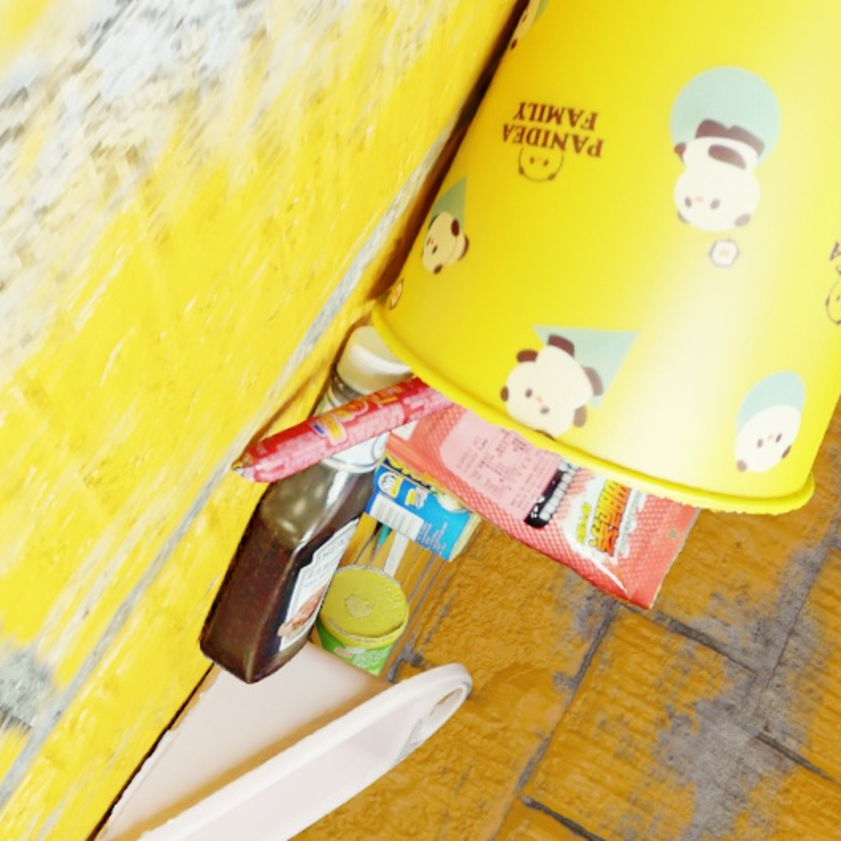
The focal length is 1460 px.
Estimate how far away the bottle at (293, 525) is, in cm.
72.9
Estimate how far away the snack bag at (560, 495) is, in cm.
90.9
